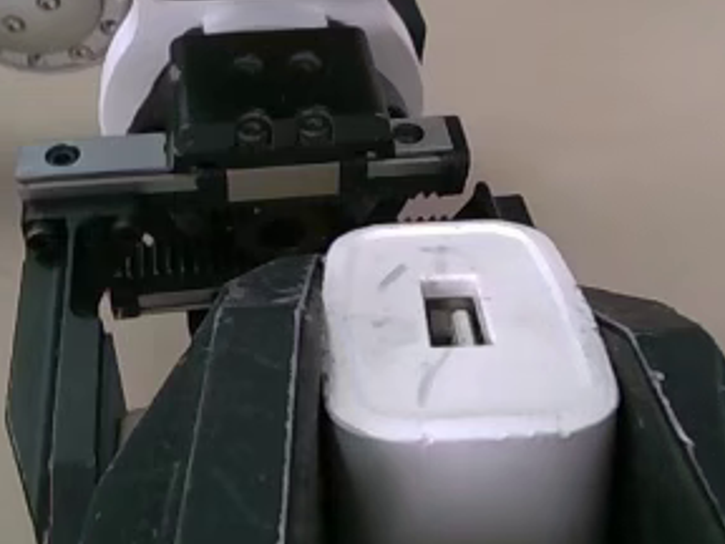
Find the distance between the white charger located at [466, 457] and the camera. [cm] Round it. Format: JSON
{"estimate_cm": 7}

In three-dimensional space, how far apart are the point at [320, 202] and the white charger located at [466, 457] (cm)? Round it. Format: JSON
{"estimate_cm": 10}

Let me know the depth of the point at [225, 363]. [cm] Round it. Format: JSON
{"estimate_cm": 8}

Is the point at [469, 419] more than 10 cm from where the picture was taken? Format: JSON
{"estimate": false}

